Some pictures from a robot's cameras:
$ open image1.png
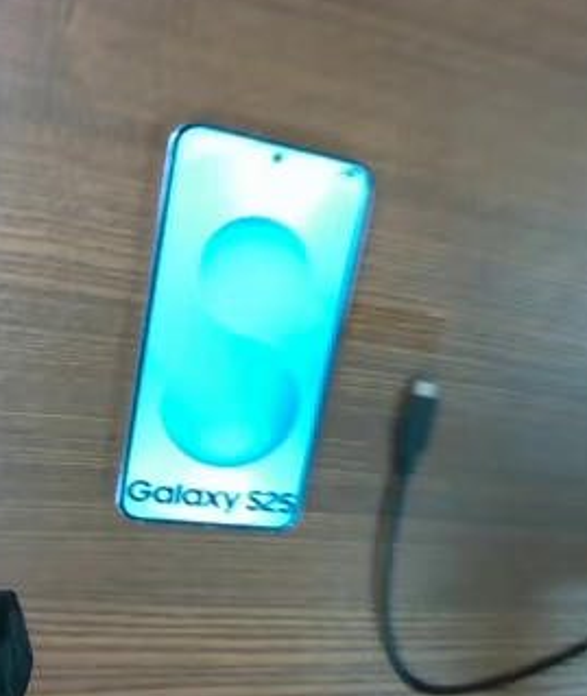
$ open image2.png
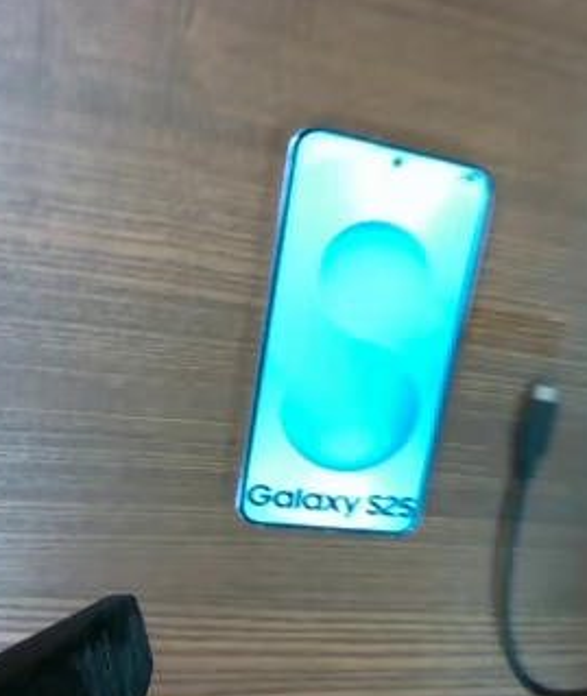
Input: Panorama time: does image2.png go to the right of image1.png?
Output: no
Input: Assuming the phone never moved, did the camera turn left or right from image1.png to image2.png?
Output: left
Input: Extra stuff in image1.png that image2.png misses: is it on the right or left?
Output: right
